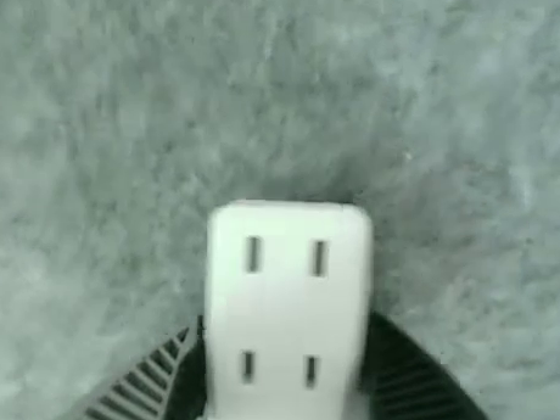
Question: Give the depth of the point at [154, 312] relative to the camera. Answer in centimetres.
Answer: 12.3 centimetres

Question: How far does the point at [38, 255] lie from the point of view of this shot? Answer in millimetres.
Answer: 121 millimetres

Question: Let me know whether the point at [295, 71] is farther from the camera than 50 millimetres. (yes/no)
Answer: yes

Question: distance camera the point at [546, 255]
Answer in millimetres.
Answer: 124 millimetres

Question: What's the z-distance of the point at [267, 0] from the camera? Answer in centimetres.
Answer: 11.7 centimetres

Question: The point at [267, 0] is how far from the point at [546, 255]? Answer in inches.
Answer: 3.2 inches

